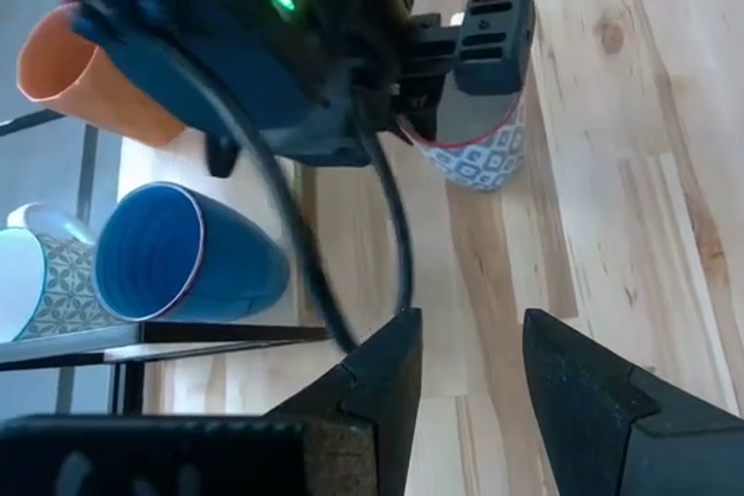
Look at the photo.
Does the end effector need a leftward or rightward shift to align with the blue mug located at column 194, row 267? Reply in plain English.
Hmm, left.

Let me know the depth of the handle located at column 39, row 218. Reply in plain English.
Close to 320 mm.

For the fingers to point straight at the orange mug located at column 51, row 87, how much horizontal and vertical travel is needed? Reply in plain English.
Shift 328 mm left and 59 mm up.

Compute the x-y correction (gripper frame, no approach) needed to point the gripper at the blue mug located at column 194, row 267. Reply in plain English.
The gripper should go 148 mm left and 38 mm down.

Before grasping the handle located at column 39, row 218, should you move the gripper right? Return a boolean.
False

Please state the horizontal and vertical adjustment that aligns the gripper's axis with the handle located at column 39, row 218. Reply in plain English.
The sideways and vertical offset from the gripper's axis to the handle located at column 39, row 218 is 300 mm left and 31 mm down.

